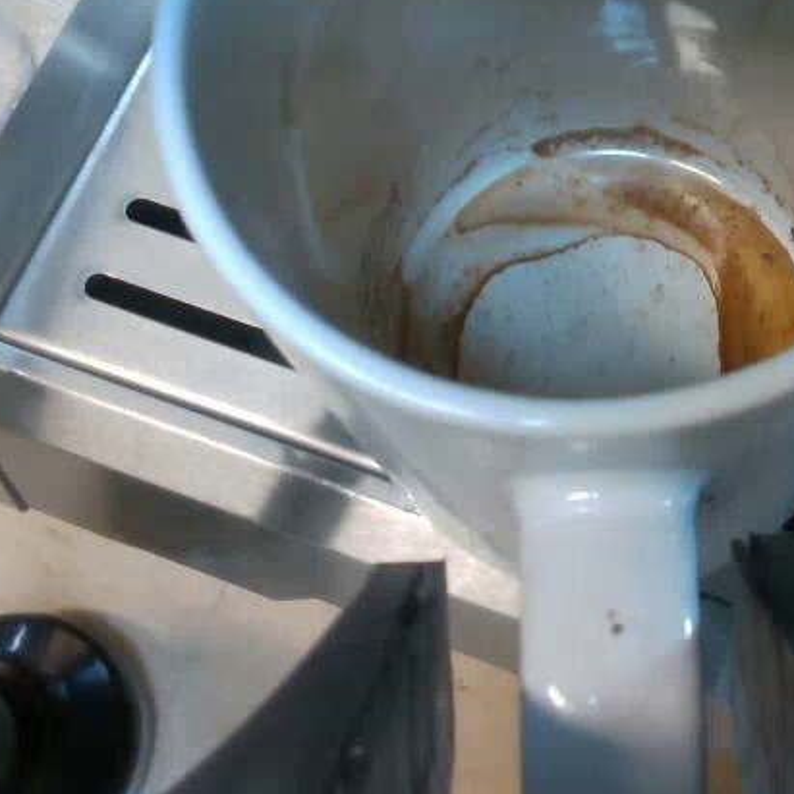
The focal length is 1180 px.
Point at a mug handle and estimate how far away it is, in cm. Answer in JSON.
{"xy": [609, 549], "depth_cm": 10.8}
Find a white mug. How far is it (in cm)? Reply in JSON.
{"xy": [369, 41], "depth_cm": 14.9}
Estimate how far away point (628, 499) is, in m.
0.110
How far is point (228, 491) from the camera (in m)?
0.198
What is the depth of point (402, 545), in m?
0.194
